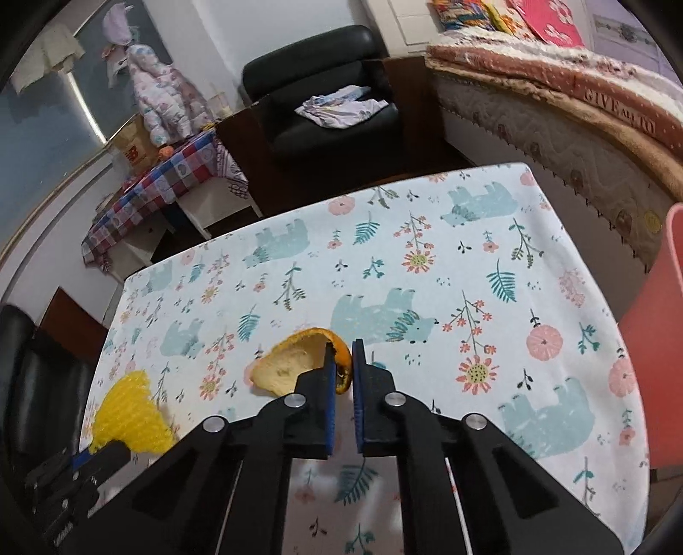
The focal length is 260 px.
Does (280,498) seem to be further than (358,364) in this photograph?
No

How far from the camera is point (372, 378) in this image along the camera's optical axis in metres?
0.093

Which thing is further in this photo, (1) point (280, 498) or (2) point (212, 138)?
(2) point (212, 138)

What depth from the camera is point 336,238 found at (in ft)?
0.692

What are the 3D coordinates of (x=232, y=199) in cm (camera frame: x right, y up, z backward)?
(-54.5, 40.7, -117.5)

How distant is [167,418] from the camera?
0.153 meters

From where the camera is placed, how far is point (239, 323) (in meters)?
0.188

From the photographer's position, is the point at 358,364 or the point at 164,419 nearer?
the point at 358,364

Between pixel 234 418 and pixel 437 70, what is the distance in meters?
1.169

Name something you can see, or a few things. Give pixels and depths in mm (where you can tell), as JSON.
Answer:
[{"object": "cloth", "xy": [470, 256], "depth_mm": 159}, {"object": "peel", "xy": [290, 363], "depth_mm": 135}, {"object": "pink bin", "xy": [658, 342]}, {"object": "net", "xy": [128, 419]}]

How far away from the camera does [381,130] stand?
3.015 ft

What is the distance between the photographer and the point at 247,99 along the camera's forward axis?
1261 mm

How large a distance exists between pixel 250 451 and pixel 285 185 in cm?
117.1

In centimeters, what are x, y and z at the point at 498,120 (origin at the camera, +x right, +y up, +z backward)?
(46.3, 48.0, -57.2)

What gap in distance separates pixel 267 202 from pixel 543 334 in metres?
1.212

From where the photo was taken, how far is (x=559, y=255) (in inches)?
5.01

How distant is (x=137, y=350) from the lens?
215mm

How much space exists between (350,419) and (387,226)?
5.57 inches
